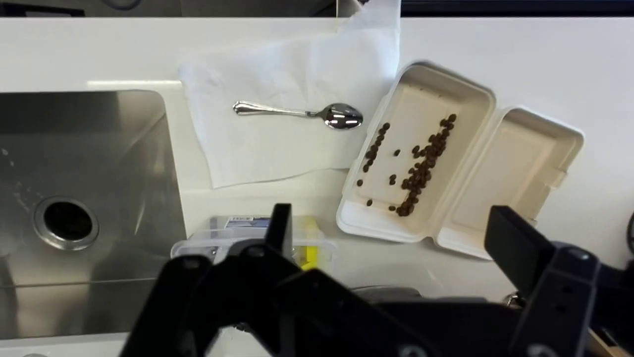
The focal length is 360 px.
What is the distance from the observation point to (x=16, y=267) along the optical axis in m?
0.554

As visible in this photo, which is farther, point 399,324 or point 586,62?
point 586,62

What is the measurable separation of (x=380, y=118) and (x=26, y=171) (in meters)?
0.483

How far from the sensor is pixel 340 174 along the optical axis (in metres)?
0.526

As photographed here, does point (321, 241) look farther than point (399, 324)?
Yes

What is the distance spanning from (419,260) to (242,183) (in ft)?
1.025

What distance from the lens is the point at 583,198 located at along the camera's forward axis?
0.576 metres

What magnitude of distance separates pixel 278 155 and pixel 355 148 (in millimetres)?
109

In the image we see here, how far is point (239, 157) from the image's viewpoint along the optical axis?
505 millimetres

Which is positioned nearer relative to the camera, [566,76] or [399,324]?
[399,324]

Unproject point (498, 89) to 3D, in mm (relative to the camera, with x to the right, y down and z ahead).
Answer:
(246, -124, 498)

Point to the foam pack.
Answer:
[460,178]

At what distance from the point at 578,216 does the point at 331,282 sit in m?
0.648

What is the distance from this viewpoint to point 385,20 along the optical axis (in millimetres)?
453

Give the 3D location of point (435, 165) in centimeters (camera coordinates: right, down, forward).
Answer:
(16.9, -2.1, 52.6)

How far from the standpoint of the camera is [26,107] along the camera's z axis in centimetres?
46.6

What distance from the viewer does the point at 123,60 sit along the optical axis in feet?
1.479

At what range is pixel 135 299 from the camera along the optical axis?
1.921 feet
